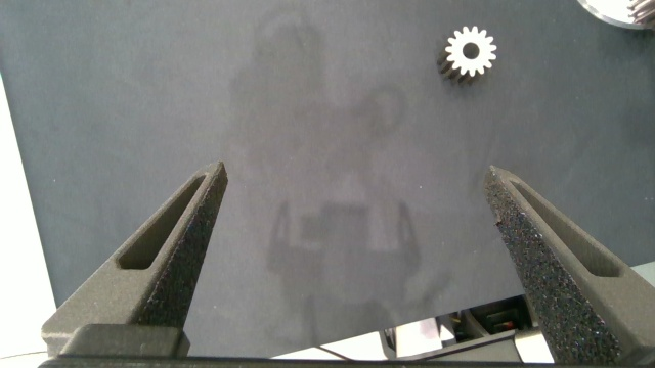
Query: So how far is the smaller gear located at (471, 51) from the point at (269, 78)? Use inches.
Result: 7.1 in
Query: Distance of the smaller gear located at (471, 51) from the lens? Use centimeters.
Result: 28.9 cm
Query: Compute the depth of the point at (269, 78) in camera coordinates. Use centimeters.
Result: 30.5 cm
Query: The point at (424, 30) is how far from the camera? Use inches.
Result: 12.0 in
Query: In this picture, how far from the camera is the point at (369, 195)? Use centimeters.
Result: 30.0 cm
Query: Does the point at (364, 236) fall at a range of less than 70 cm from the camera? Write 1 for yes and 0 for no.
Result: 1
